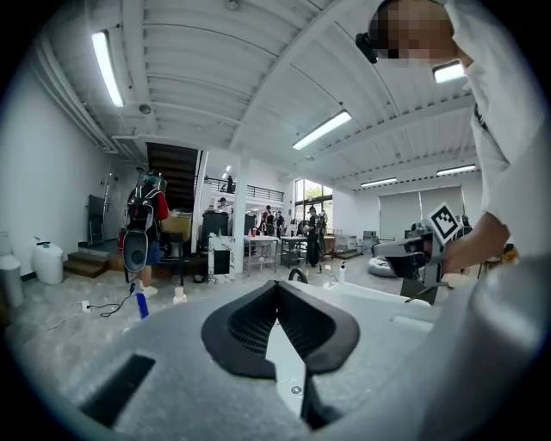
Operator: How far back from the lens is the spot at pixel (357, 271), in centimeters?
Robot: 296.5cm, roughly.
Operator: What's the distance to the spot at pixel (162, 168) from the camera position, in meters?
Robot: I'd estimate 2.689m.
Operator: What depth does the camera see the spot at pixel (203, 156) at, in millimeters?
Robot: Roughly 2746mm from the viewpoint.
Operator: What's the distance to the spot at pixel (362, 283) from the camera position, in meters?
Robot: Around 2.246m.
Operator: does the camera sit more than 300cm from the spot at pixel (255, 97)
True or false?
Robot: false
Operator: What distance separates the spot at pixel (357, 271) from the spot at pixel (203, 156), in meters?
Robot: Around 4.889m.
